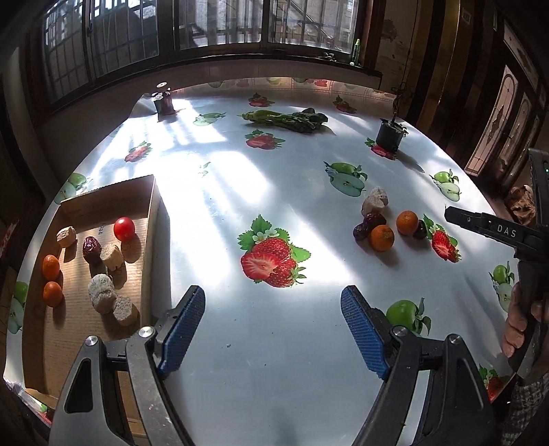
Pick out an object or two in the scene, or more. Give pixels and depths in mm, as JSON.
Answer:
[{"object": "table", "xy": [275, 192], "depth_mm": 288}, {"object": "cardboard box", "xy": [151, 213], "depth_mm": 216}, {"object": "cherry tomato", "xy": [124, 229], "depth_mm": 206}]

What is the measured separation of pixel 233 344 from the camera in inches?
6.48

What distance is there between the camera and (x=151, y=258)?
0.664 feet

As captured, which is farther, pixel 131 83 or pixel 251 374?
pixel 131 83

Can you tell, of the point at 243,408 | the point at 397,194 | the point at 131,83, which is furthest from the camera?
the point at 131,83

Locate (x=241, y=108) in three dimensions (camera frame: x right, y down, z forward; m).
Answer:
(-0.087, -0.337, 0.506)

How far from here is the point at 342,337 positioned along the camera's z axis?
172 millimetres

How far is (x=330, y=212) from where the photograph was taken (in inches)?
10.63

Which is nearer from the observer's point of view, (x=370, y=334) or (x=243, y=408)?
(x=370, y=334)

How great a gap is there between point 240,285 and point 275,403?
0.119m

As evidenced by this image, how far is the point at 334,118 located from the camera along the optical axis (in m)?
0.494

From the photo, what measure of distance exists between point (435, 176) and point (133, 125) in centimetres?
80.1

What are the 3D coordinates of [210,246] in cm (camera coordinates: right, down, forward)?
(-7.0, 1.8, 22.8)

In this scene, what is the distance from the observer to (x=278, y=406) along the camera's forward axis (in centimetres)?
13.1

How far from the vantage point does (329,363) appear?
0.157m

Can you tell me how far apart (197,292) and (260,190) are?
0.205 metres

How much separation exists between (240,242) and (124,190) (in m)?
0.193

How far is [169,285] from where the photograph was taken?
0.640 ft
